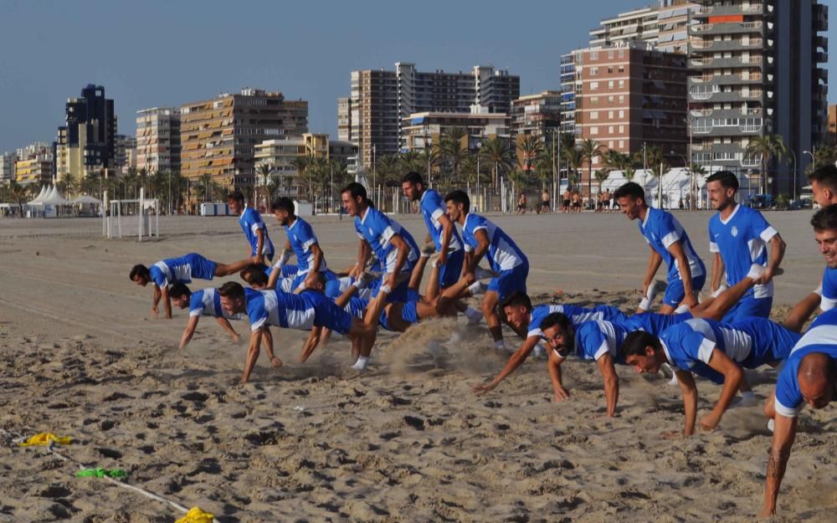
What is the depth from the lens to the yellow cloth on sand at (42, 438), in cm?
784.4
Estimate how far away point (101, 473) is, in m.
6.918
